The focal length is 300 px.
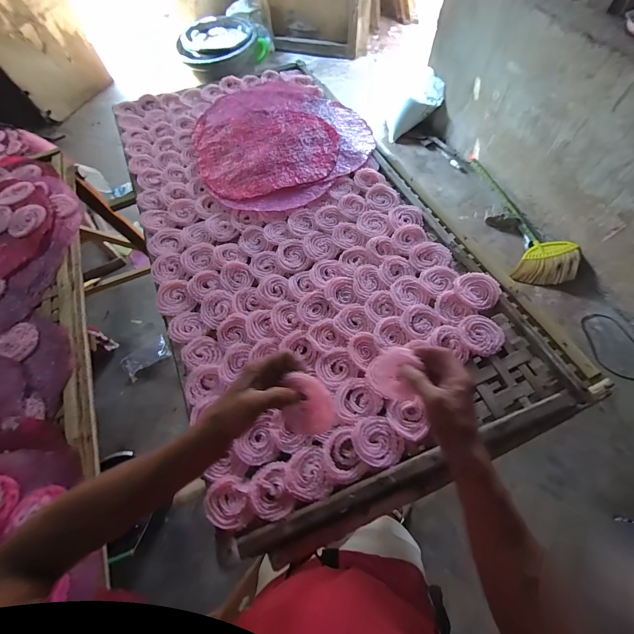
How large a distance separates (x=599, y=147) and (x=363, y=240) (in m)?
1.349

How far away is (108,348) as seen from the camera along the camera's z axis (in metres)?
1.457

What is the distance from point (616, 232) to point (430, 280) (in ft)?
4.414

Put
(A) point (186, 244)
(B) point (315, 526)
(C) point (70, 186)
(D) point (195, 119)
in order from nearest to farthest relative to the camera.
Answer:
1. (B) point (315, 526)
2. (A) point (186, 244)
3. (C) point (70, 186)
4. (D) point (195, 119)

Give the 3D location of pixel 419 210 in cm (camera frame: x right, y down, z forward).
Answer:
(22.8, -23.8, 66.1)

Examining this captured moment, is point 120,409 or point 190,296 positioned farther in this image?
point 120,409

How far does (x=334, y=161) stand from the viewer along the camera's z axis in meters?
0.739

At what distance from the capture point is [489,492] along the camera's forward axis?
33.1 cm

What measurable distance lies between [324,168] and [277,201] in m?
0.147

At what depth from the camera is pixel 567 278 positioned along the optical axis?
1.478 metres

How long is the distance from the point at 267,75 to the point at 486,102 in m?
1.350

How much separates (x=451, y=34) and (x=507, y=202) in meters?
0.941

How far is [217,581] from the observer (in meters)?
1.124

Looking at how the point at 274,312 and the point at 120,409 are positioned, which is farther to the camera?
the point at 120,409

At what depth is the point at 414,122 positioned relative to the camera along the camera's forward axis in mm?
1923

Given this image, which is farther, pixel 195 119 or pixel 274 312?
pixel 195 119

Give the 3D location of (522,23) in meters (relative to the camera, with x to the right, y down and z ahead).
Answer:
(0.922, -1.314, 1.333)

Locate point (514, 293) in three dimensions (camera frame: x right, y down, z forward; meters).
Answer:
(0.387, -0.045, 0.583)

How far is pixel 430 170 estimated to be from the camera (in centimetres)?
191.5

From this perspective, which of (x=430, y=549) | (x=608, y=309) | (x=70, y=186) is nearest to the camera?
(x=70, y=186)

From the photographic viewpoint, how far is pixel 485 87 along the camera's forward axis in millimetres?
1581

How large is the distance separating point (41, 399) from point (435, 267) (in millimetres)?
736

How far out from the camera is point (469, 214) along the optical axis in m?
1.723
